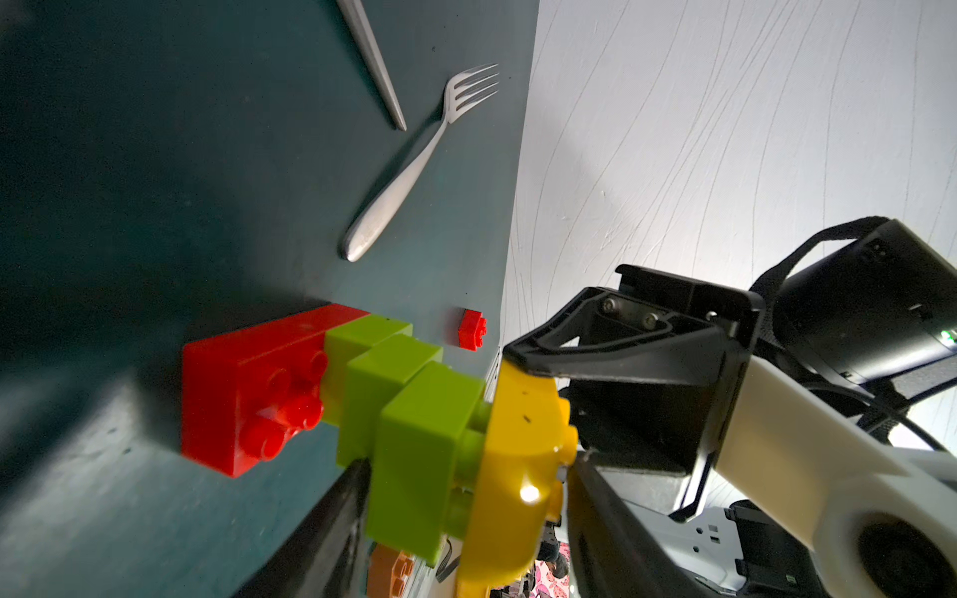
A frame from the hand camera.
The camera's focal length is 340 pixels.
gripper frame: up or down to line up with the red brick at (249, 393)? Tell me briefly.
Move up.
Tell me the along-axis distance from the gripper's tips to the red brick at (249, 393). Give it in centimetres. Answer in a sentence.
The along-axis distance from the fingertips to the red brick at (249, 393) works out to 0.5 cm.
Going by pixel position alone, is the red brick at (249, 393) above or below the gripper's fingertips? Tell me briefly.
In the image, the red brick at (249, 393) is above the gripper's fingertips.
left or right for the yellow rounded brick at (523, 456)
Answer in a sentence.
To grasp the yellow rounded brick at (523, 456), the jaws have to slide right.
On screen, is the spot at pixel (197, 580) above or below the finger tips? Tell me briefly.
The spot at pixel (197, 580) appears below the finger tips in the picture.
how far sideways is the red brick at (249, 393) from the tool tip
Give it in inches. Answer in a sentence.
With respect to the gripper tips, the lateral displacement of the red brick at (249, 393) is 2.3 in left.
